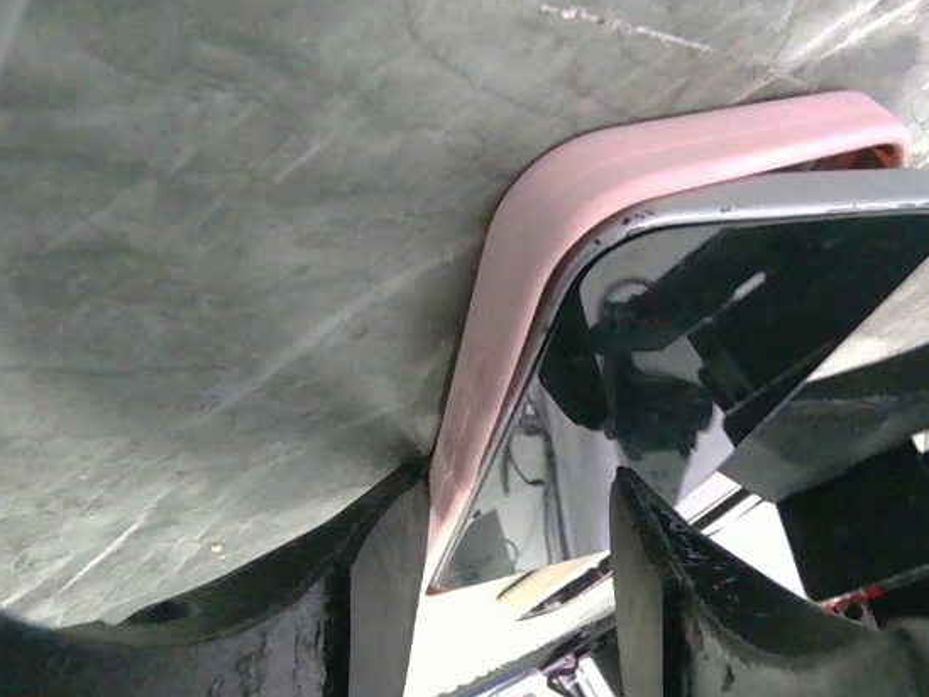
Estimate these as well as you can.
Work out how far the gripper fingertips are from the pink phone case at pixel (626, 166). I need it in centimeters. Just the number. 7.7
